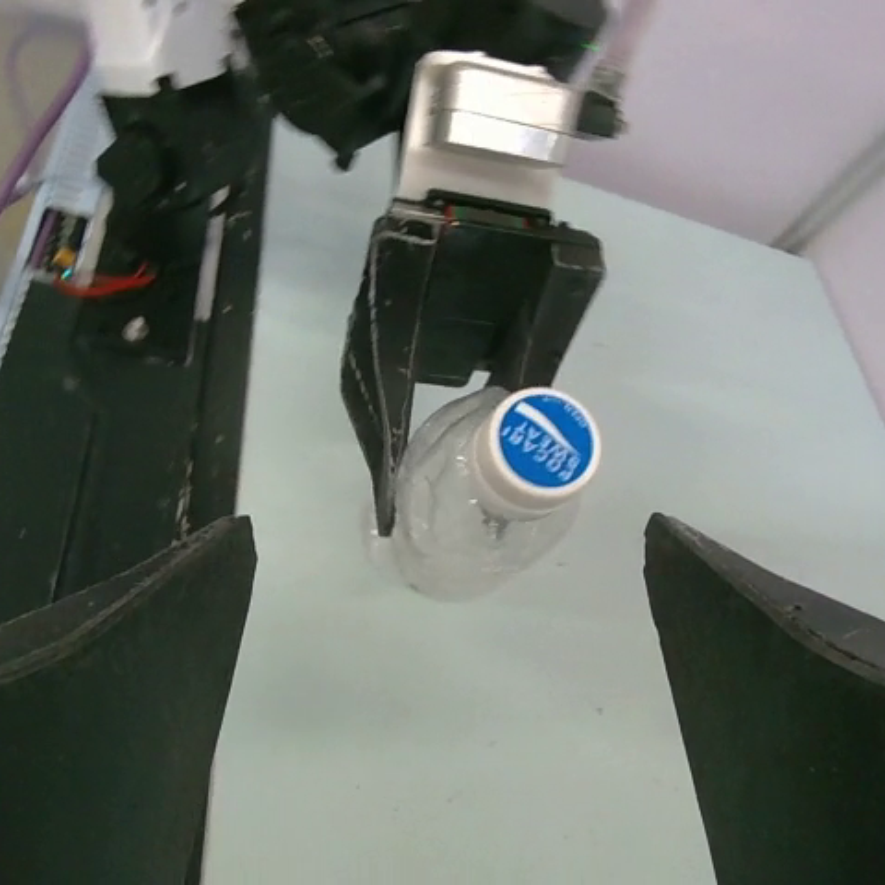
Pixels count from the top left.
The white cap: how wide? In centimeters, please.
Answer:
3.6 cm.
how far between the labelled bottle at <495, 471> and the white cap at <537, 450>
In centimeters, please.
Answer:
1.2 cm.
Tell me the distance from the camera to the white cap. In centimeters, please.
Answer:
17.4 cm.
